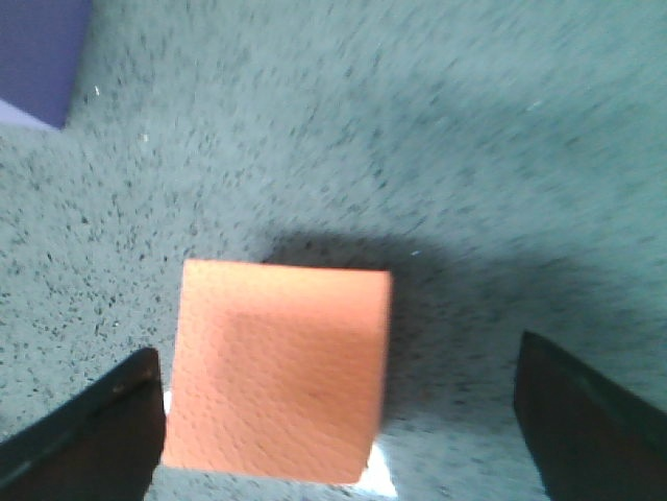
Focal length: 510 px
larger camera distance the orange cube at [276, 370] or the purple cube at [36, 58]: the purple cube
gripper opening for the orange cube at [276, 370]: 0.06m
